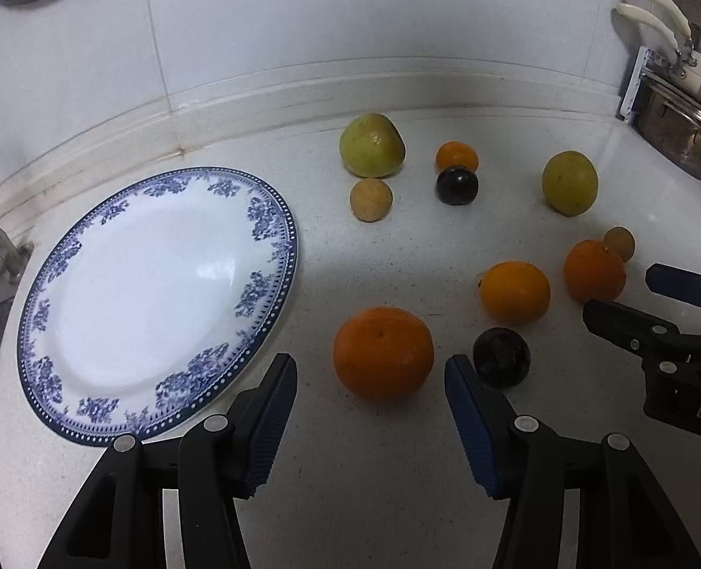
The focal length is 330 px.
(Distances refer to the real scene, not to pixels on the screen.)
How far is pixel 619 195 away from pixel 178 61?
454mm

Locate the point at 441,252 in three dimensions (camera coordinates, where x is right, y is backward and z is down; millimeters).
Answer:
(55, -192, -19)

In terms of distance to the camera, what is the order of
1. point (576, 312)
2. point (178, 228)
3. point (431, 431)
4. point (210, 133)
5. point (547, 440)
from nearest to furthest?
point (547, 440) → point (431, 431) → point (576, 312) → point (178, 228) → point (210, 133)

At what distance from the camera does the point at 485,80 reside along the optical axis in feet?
1.062

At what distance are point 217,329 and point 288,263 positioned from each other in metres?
0.050

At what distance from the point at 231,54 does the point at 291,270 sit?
0.794ft

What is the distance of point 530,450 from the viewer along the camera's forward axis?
0.060m

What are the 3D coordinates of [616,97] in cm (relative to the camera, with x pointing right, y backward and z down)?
(47.8, -37.9, -34.2)

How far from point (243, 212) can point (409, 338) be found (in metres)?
0.144

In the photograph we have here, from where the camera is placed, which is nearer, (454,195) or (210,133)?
(454,195)

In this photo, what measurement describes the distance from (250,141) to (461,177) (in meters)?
0.208

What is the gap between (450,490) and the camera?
0.362 feet

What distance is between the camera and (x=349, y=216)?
0.214 metres

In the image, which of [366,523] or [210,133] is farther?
[210,133]

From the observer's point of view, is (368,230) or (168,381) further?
(368,230)

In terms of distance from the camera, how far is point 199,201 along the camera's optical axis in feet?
0.727

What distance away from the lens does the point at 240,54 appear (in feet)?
0.815

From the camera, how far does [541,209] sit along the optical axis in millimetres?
219

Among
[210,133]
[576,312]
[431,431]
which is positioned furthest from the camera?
[210,133]

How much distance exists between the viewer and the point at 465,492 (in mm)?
109

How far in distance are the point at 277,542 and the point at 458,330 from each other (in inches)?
5.11

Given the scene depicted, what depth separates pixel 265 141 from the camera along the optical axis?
290 millimetres

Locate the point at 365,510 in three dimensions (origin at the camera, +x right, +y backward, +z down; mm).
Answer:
(5, -108, 89)
